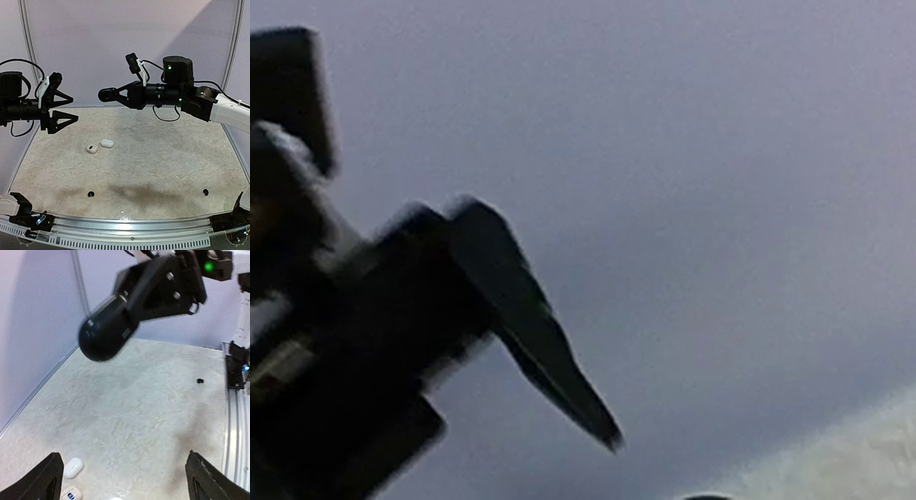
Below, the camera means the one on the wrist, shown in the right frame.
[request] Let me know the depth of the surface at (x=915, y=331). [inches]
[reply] About 28.5 in
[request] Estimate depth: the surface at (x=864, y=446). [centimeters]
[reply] About 65.1 cm
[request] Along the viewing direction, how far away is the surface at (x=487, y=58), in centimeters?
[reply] About 59.0 cm
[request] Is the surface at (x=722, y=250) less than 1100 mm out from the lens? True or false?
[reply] True
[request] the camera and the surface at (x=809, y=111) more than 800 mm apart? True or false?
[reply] False
